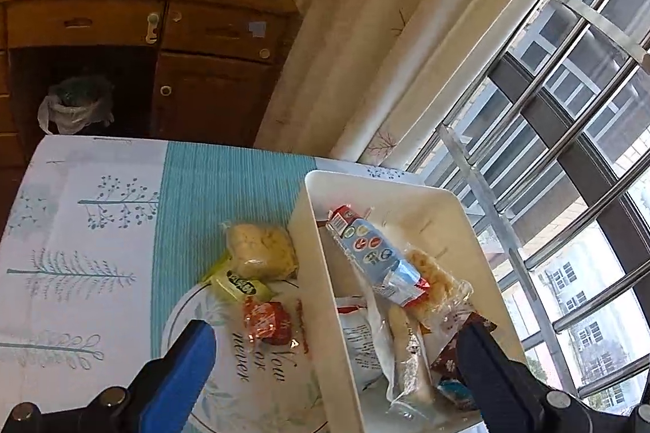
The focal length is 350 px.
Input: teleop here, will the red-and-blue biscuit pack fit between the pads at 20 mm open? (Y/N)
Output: N.
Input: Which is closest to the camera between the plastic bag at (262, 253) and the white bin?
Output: The plastic bag.
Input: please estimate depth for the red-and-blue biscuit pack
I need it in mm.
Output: About 332 mm.
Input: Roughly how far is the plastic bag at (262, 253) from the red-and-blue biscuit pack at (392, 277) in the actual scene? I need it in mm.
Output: About 141 mm.
